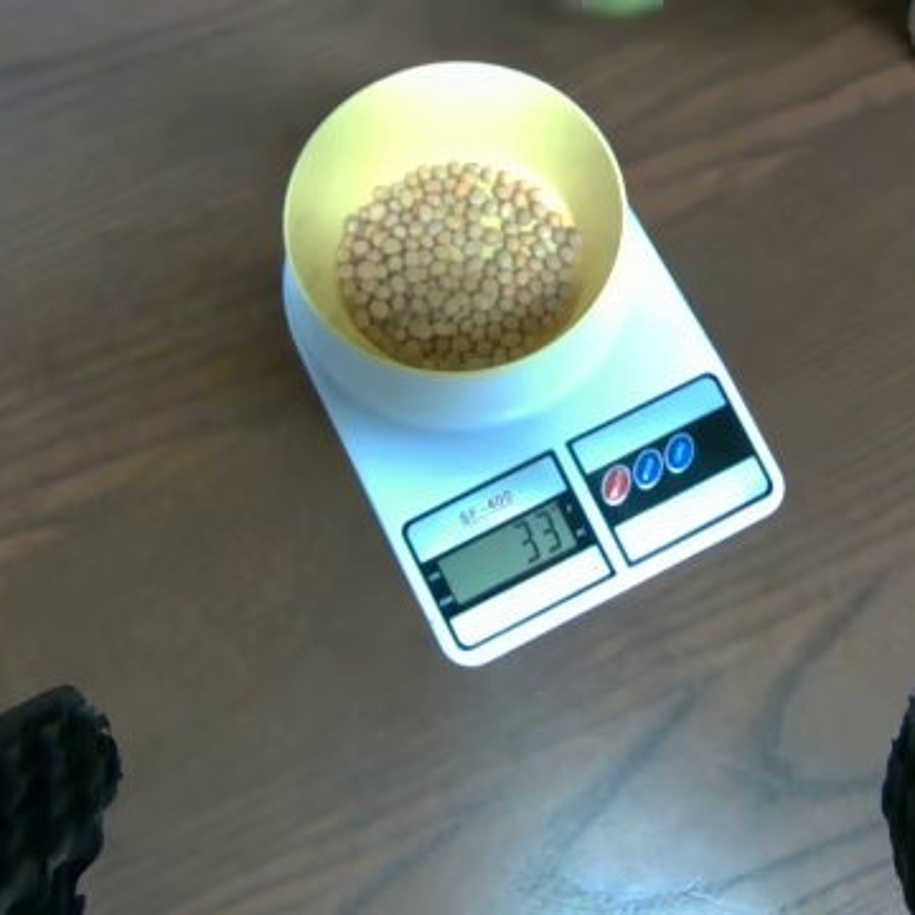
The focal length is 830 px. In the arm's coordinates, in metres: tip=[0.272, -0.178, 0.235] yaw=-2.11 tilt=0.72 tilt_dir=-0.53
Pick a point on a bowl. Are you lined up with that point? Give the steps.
Bowl: at (448, 92)
Spot straight below the gripper: (506, 700)
Error right in the image: about -0.023 m
Error up in the image: about 0.217 m
Image right, in the arm's axes = (cos(yaw), sin(yaw)) = (cos(-2.11), sin(-2.11)) = (-0.513, -0.858)
Image up, in the arm's axes = (-sin(yaw), cos(yaw)) = (0.858, -0.513)
Move = error right * image right + error up * image up = -0.023 * (-0.513, -0.858) + 0.217 * (0.858, -0.513) = (0.198, -0.092) m
Target = tip + move = (0.272, -0.178) + (0.198, -0.092) = (0.470, -0.270) m
Distance to move = sqrt(0.198^2 + (-0.092)^2) = 0.218 m
Lined up (within 0.02 m)? 0.218 >= 0.02, so no
